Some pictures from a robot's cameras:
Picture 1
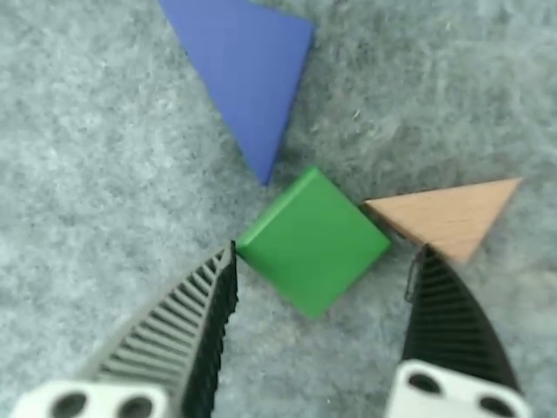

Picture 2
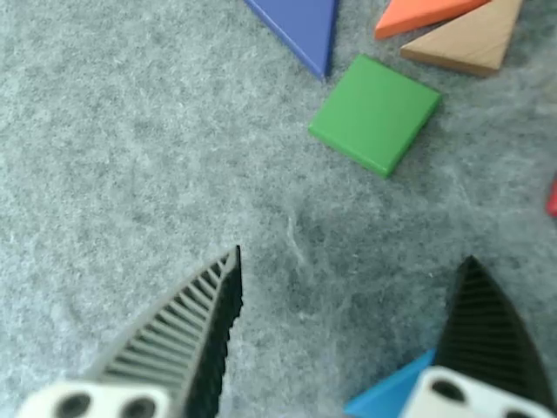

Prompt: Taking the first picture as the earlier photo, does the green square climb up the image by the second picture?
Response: yes

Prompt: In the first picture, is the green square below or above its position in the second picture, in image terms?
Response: below

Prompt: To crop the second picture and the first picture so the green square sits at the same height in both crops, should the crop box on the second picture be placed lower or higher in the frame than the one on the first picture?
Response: higher

